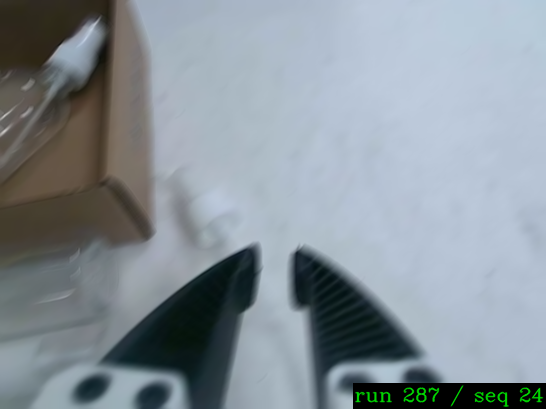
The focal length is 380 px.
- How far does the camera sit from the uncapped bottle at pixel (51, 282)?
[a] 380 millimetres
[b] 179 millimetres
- [b]
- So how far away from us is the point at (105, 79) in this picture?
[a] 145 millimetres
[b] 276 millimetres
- [b]
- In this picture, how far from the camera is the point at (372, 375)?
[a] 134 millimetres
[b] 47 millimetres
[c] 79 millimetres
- [c]
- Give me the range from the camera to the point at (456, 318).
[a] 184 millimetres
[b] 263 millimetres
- [a]
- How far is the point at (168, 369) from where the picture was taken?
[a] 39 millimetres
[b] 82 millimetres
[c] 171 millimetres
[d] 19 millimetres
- [b]
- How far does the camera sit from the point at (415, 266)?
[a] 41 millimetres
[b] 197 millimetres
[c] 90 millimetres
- [b]
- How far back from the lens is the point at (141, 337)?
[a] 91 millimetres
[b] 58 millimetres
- [a]
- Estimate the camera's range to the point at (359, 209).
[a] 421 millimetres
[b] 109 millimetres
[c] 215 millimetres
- [c]
